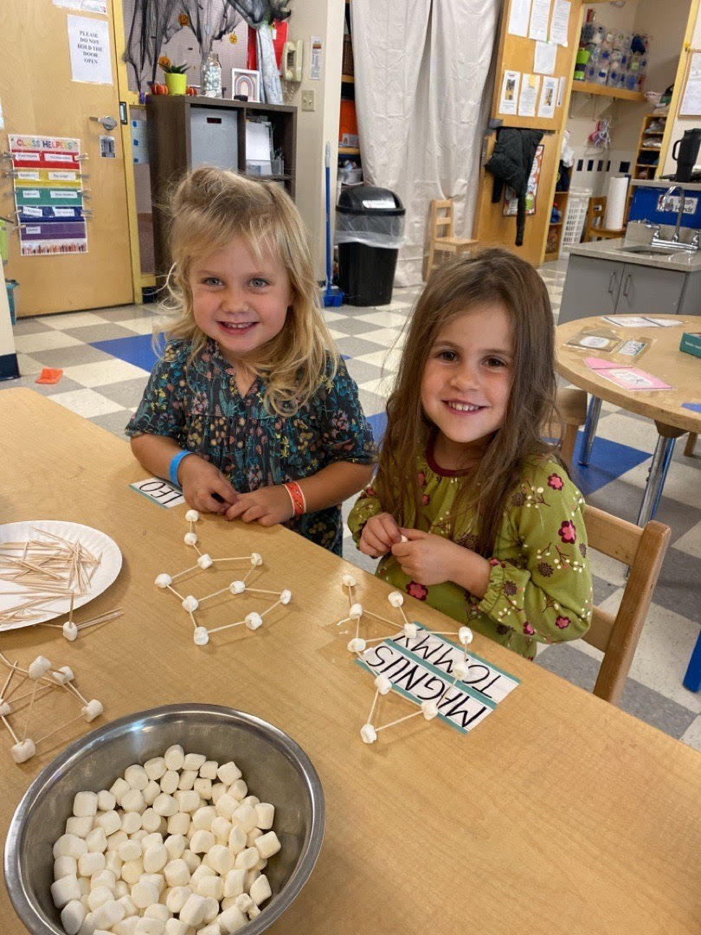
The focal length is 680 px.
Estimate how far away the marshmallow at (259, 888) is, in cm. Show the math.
Edge pixels: (260, 874), (260, 906)
Physical size ≈ 2.2 cm
Apparent size = 906 − 874 = 32 px
Depth = focal length × physical size / apparent size = 680 × 2.2 / 32 = 46.8 cm
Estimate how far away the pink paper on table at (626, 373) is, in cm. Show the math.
Edge pixels: (586, 367), (669, 388)
Physical size ≈ 23.3 cm
Apparent size = √((669 − 586)² + (388 − 367)²) = 86 px
Depth = focal length × physical size / apparent size = 680 × 23.3 / 86 = 184.2 cm
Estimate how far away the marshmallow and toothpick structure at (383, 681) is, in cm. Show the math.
Edge pixels: (346, 574), (374, 744)
Physical size ≈ 18.4 cm
Apparent size = √((374 − 346)² + (744 − 574)²) = 172 px
Depth = focal length × physical size / apparent size = 680 × 18.4 / 172 = 72.7 cm
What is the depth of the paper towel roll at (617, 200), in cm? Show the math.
Edge pixels: (619, 177), (612, 231)
Physical size ≈ 34.9 cm
Apparent size = √((619 − 612)² + (231 − 177)²) = 54 px
Depth = focal length × physical size / apparent size = 680 × 34.9 / 54 = 439.5 cm
